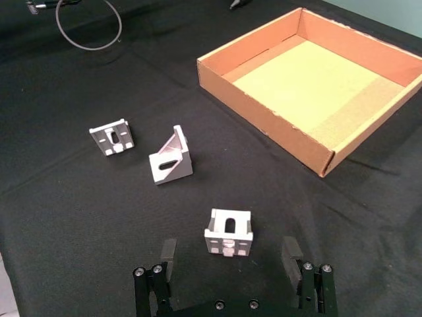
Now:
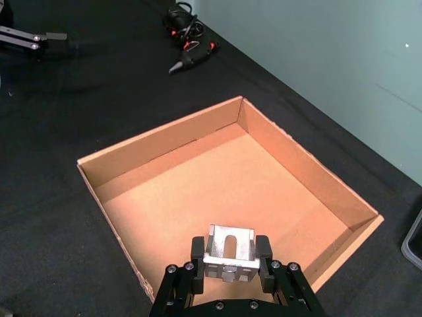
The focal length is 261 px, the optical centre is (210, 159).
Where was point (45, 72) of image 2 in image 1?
[135, 24]
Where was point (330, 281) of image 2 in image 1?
[398, 119]
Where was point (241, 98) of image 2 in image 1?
[300, 8]
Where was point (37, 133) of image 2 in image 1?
[149, 61]
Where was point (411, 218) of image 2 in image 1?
out of view
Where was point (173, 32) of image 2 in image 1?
out of view
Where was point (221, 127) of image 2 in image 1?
[285, 39]
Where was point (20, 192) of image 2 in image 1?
[156, 94]
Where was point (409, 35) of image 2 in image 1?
out of view
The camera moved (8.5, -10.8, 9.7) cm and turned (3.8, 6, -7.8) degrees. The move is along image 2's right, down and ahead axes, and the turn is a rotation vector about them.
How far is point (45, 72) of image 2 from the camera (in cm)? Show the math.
Same point in image 1: (135, 24)
Lens distortion: small
Corrected for the turn = (135, 24) rotated by (-3.8, -6, 7.8) degrees = (126, 31)
Shift in x = 126 - 45 = 81 px
Pixels from centre = 126 - 210 = -84 px
Depth = (focal length * move right - pixels from centre * move ahead) / shift = (261 * 8.5 - (-84) * 9.7) / 81 = (2218.5 - (-814.8)) / 81 = 3033.3 / 81 = 37.4 cm
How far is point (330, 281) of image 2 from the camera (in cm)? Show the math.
Same point in image 1: (398, 119)
Lens distortion: small
Corrected for the turn = (398, 119) rotated by (-3.8, -6, 7.8) degrees = (361, 161)
Shift in y = 161 - 281 = -120 px
Pixels from centre = 161 - 159 = 2 px
Depth = (focal length * move down - pixels from centre * move ahead) / shift = (261 * (-10.8) - 2 * 9.7) / (-120) = (-2818.8 - 19.4) / (-120) = -2838.2 / (-120) = 23.7 cm
